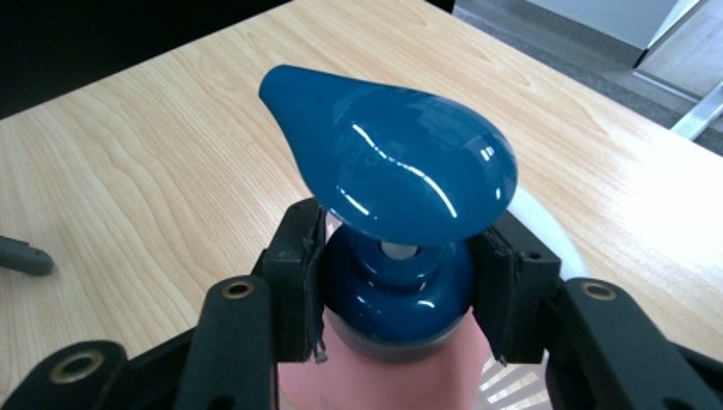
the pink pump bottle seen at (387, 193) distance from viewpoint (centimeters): 6.0
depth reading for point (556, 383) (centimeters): 6.8
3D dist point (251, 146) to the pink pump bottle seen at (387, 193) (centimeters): 28.6
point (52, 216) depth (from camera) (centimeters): 28.4
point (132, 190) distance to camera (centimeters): 29.7
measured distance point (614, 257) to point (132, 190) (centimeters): 36.7
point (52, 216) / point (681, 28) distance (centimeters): 205.3
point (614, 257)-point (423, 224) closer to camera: point (423, 224)
